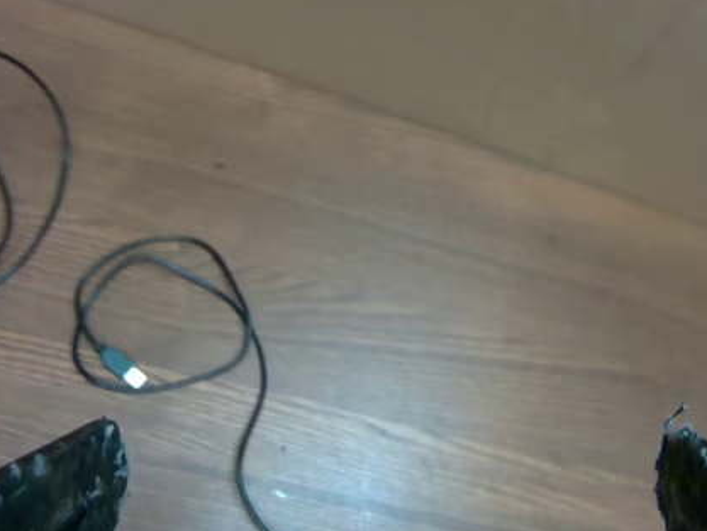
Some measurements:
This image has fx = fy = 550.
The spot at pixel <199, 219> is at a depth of 0.573 metres.
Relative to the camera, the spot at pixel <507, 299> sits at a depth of 0.615 metres.
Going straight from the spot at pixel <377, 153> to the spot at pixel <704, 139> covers 0.394 metres.
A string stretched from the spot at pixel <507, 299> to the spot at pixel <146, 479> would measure 0.399 metres.
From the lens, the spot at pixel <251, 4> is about 0.604 metres away.
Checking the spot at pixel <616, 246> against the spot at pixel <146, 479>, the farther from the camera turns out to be the spot at pixel <616, 246>.
